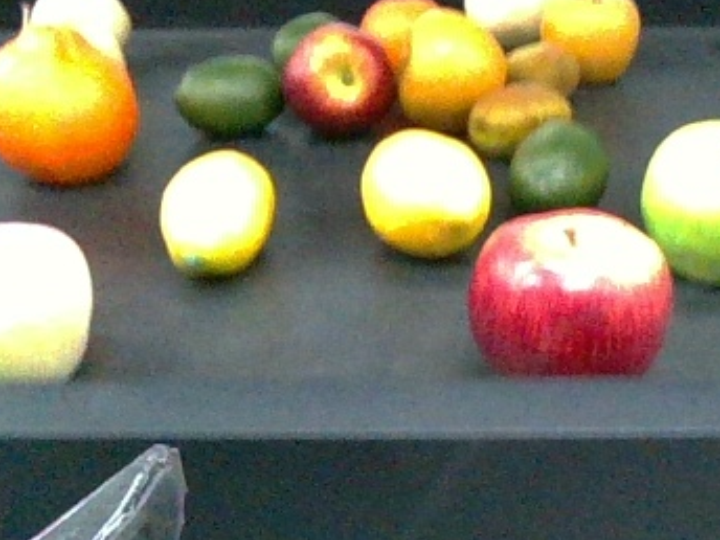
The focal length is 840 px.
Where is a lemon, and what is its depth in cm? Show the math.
Position in the image: (216, 212)
Opposite edges: (160, 214), (275, 214)
Apparent size = 275 − 160 = 115 px
Physical size ≈ 6.1 cm
Distance from the camera = focal length × physical size / apparent size = 840 × 6.1 / 115 = 44.6 cm
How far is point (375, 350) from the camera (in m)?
0.391
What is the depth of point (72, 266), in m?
0.351
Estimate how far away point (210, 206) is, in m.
0.439
